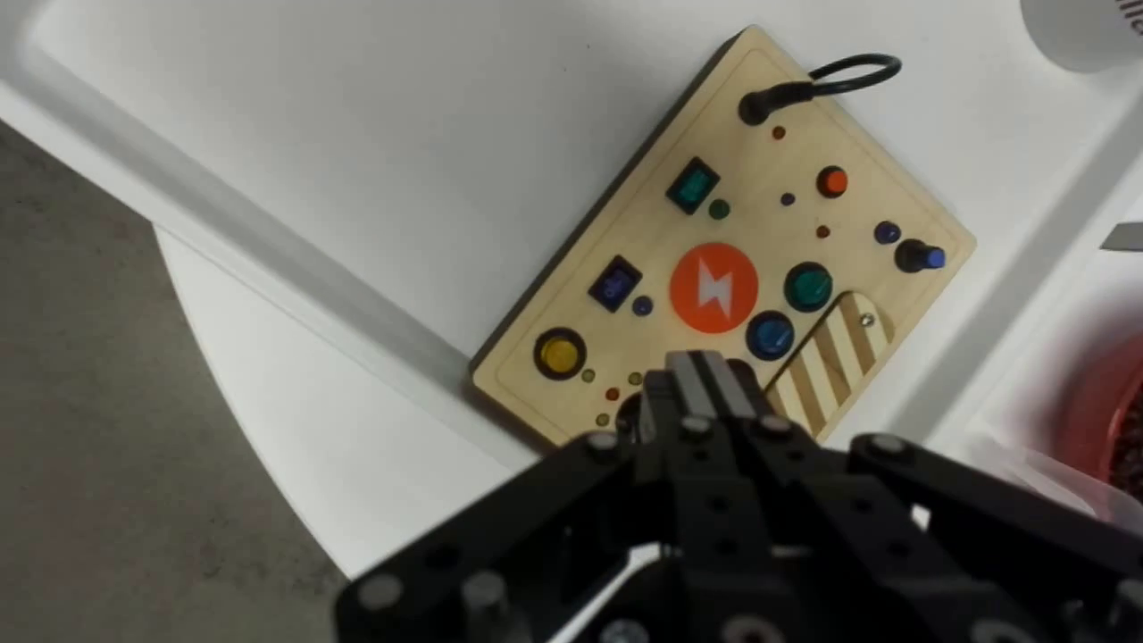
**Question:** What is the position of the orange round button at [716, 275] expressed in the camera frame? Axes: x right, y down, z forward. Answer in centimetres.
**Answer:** (6.3, -2.0, 28.4)

